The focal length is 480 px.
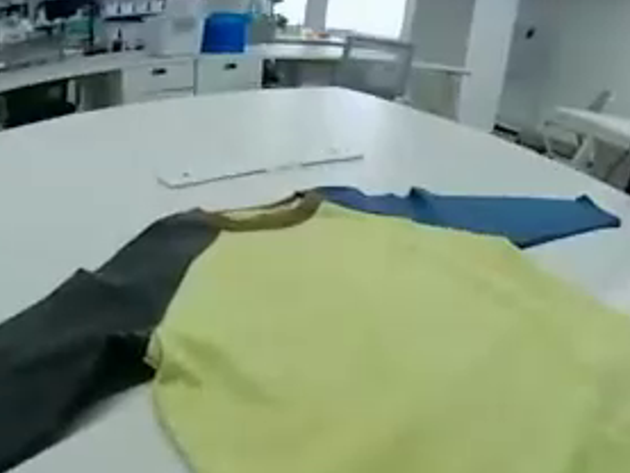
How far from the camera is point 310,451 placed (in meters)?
0.222

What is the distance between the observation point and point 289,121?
901mm

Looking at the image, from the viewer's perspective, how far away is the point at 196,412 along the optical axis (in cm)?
23.8

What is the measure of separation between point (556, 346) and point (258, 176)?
0.402 meters

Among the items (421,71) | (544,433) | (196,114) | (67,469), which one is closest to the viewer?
(67,469)

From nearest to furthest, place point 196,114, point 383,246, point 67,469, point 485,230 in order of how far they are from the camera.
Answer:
1. point 67,469
2. point 383,246
3. point 485,230
4. point 196,114

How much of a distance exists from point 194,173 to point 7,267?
0.267 metres

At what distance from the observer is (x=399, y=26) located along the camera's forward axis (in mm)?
5638

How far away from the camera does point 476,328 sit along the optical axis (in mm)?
328

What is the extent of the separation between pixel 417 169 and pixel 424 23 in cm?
445.8

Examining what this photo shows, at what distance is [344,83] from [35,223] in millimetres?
2683

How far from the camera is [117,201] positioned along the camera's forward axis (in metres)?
0.508

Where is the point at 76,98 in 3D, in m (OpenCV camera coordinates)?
(-1.650, -1.026, 2.967)

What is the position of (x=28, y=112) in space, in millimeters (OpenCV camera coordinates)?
(-1925, -933, 2768)

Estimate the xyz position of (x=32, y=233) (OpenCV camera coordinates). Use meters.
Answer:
(-0.289, -0.018, 0.434)

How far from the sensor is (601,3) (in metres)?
4.130

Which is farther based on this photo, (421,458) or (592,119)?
(592,119)

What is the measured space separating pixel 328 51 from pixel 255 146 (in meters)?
2.878

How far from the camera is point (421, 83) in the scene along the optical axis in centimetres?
397.9

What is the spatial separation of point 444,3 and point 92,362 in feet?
15.952

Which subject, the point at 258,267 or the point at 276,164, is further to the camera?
the point at 276,164

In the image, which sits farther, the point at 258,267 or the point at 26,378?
the point at 258,267

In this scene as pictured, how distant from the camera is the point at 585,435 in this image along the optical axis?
9.26 inches
